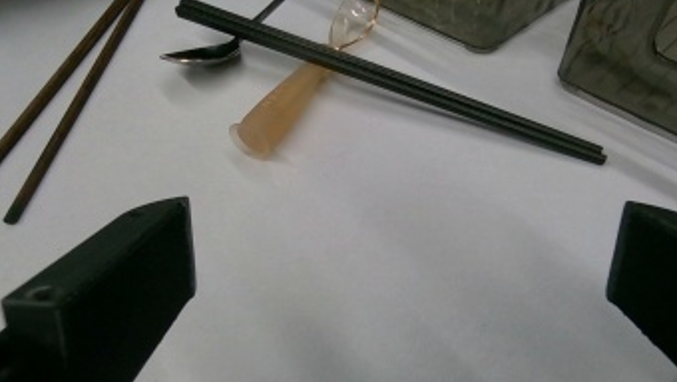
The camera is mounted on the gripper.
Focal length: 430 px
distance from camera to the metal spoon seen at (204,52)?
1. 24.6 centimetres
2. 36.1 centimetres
1
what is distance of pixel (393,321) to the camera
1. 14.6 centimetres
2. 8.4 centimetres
1
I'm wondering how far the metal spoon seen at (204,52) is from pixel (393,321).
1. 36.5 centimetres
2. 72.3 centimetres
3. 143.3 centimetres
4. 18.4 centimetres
4
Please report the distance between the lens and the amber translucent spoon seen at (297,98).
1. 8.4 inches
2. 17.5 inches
1
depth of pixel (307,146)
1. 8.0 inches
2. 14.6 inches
1
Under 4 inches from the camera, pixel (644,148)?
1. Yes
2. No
2
